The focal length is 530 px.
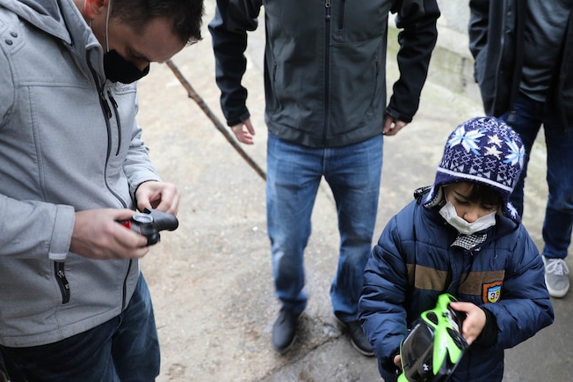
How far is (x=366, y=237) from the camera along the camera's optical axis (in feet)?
8.40

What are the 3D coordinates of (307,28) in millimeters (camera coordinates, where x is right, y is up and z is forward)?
(85, 663, 2175)

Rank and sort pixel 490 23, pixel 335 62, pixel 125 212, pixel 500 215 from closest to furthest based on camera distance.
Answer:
pixel 125 212
pixel 500 215
pixel 335 62
pixel 490 23

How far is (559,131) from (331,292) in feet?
4.81

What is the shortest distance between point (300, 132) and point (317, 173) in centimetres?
22

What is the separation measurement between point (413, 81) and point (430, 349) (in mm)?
1374

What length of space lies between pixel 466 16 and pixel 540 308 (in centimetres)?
403

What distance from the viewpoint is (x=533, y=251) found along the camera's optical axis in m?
1.74

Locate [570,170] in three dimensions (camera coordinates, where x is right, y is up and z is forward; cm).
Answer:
(152, 11, 276)

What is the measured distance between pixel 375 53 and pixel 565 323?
1.80 metres

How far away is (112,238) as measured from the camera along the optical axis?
4.26 feet

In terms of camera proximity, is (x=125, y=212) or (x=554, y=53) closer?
(x=125, y=212)

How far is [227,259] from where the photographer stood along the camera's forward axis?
11.5 feet

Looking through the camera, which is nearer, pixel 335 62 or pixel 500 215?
pixel 500 215

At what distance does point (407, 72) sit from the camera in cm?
245

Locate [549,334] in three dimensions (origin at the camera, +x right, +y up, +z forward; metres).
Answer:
(1.39, -0.76, 2.74)

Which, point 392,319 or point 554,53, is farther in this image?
point 554,53

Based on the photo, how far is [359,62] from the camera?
226cm

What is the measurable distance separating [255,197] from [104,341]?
8.48ft

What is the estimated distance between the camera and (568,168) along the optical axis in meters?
2.77

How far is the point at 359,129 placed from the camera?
7.73 ft

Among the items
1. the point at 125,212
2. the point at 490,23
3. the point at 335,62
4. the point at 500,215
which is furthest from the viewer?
the point at 490,23

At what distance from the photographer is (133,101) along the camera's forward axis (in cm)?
161
